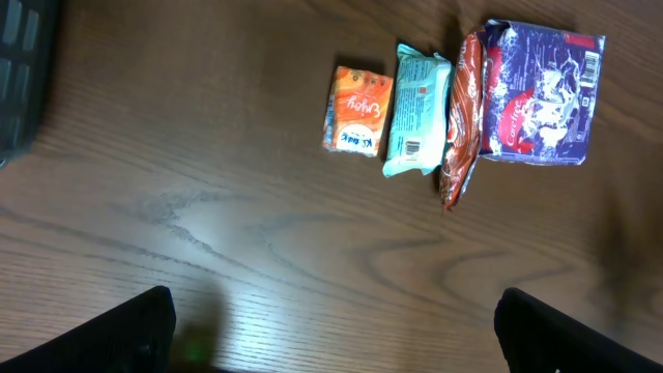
To be level with the orange packet located at 359,94, the gripper must still advance 237 mm.
Relative to the jaws, the side-to-side position of the orange packet located at 359,94 is 23 mm right.
To center the purple packet located at 542,66 on the tool axis, the gripper moves 193 mm right and 37 mm up.
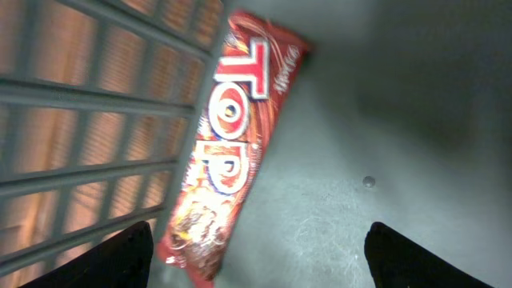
To be level with the red pack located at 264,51, the gripper must still advance 90 mm.
Relative to the jaws, the side-to-side position of the red pack is 4 mm right.
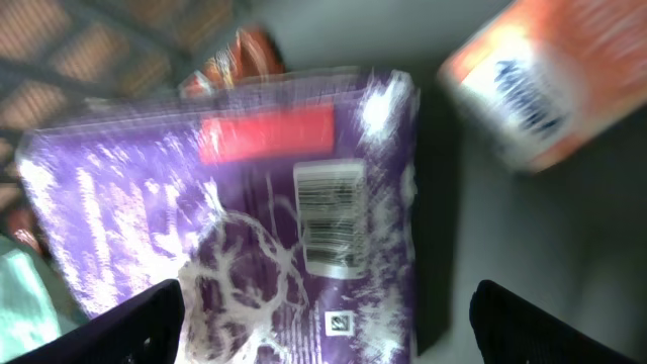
To be level with the orange packet located at 544,77, the gripper must still advance 51 mm.
Relative to the jaws, the side-to-side position of the orange packet located at 544,77 is 79 mm right.
